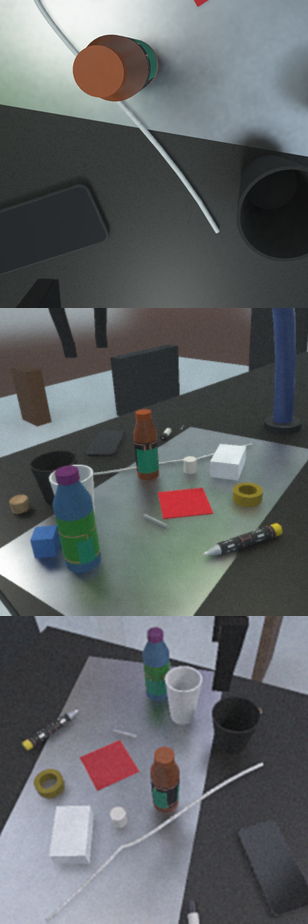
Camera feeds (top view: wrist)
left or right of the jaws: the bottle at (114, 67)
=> Left
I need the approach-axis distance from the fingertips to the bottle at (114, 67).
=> About 0.121 m
